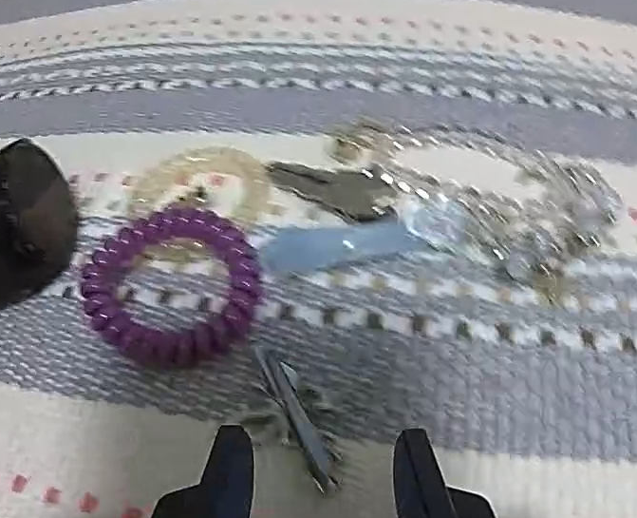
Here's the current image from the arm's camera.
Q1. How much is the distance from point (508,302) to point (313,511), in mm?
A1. about 84 mm

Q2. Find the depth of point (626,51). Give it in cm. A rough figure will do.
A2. about 26 cm

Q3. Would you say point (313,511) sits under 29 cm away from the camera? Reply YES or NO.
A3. YES

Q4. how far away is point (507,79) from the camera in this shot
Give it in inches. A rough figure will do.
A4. about 10 in

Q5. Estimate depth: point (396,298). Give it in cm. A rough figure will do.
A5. about 17 cm

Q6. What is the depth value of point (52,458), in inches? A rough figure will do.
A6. about 6 in

